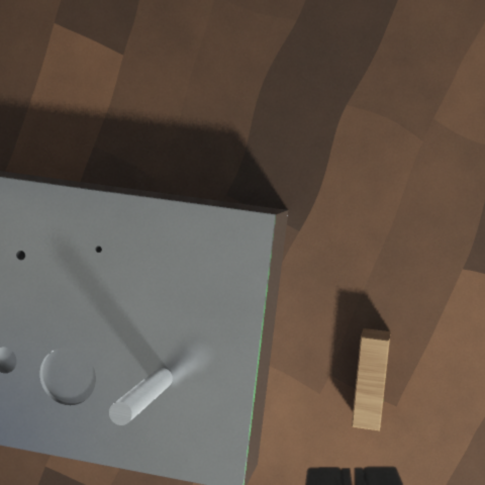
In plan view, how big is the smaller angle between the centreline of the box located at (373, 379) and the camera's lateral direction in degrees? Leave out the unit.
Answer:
85
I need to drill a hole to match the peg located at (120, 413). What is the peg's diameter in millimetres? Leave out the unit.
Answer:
13
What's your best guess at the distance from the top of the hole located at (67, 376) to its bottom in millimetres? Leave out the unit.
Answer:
4
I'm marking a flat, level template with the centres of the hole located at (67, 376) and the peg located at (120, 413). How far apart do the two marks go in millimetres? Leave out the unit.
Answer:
65
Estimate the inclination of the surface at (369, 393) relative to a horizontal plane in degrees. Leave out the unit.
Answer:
0
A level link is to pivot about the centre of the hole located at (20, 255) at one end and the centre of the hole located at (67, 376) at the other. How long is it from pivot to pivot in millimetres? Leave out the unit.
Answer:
85
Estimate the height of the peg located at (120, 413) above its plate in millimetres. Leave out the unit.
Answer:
68
